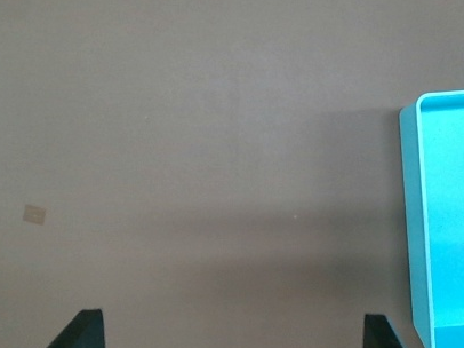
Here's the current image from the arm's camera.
gripper pushed 80 centimetres where it points... still short of the empty bin at (x=415, y=229)? (yes/no)
No.

Where is the empty bin at (x=415, y=229) left-right relative to the gripper fingers, and how far (centimeters)? Round it. Write numbers in words.
Twenty centimetres to the right.

